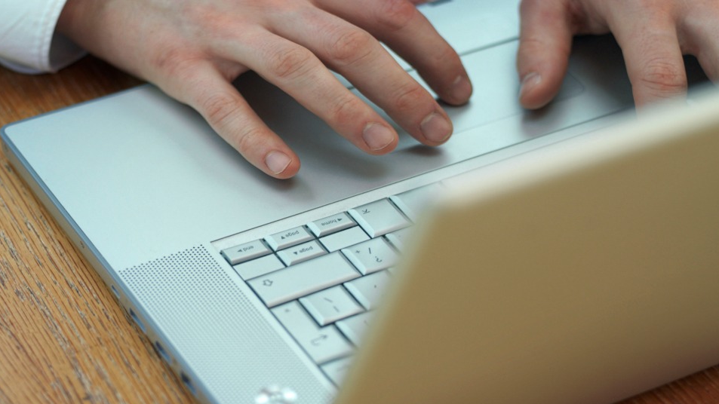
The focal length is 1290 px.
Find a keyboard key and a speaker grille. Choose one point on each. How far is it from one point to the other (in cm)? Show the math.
Keyboard key: pixel (302, 279), depth ≈ 46.2 cm
Speaker grille: pixel (226, 344), depth ≈ 44.3 cm
Offset in the image plane ≈ 3.4 cm
Depth offset = 46.2 − 44.3 = 1.9 cm
Distance = √(offset in the image plane² + depth offset²) = √(3.4² + 1.9²) = 3.9 cm
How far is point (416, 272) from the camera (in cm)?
33.0
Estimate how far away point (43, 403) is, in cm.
44.2
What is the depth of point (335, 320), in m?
0.447
